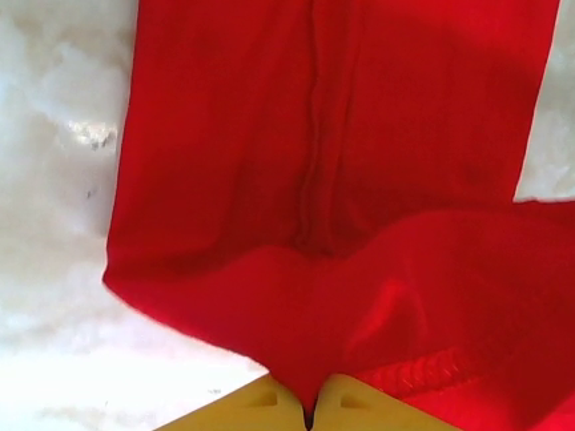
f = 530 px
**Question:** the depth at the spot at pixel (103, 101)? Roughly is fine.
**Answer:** 21 cm

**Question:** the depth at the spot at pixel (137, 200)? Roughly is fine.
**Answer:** 22 cm

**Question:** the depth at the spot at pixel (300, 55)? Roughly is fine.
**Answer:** 24 cm

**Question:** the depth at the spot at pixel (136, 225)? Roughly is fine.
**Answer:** 22 cm

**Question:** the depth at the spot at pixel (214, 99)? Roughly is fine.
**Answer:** 23 cm

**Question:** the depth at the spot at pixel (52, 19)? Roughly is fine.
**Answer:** 20 cm

